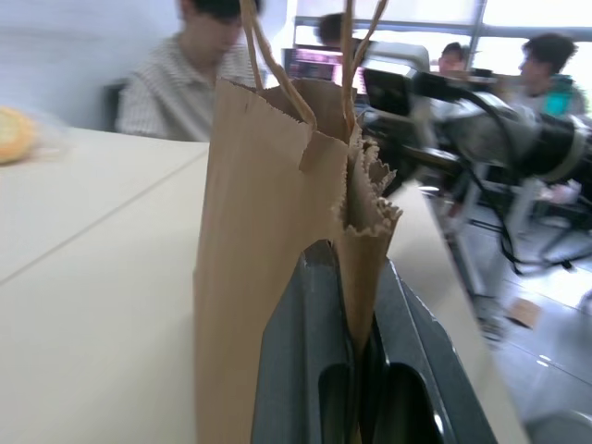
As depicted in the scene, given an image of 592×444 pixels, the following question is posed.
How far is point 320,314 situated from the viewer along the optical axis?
0.063 meters

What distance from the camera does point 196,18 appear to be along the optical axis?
0.862m

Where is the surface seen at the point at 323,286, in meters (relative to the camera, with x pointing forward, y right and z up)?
(0.069, 0.006, -0.012)

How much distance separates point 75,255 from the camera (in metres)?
0.371

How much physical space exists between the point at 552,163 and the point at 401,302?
0.362 m

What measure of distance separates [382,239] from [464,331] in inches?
11.45

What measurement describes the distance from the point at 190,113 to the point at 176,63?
126 millimetres

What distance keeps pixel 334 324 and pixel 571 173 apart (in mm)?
387

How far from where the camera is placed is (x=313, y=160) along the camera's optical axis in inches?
3.96

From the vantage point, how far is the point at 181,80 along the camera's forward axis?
0.935 meters

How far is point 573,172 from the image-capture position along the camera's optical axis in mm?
342

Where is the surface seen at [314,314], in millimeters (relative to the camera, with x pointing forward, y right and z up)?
(63, 4, -16)

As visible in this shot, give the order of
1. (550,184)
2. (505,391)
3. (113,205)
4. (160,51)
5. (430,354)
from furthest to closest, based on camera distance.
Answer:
(160,51), (113,205), (550,184), (505,391), (430,354)

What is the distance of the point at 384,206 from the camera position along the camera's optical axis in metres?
0.070

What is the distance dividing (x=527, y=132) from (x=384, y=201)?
1.095 ft

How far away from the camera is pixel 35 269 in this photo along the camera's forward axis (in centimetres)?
34.5

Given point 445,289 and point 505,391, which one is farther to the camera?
point 445,289

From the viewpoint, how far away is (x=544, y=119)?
33.8 centimetres

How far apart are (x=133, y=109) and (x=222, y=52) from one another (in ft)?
0.921

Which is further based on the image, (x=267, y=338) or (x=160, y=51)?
(x=160, y=51)

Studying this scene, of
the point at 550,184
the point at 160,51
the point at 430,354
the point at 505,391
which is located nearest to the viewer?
the point at 430,354

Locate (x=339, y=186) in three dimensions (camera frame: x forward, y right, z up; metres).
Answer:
(0.084, 0.011, 0.009)

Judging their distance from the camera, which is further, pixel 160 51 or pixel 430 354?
pixel 160 51
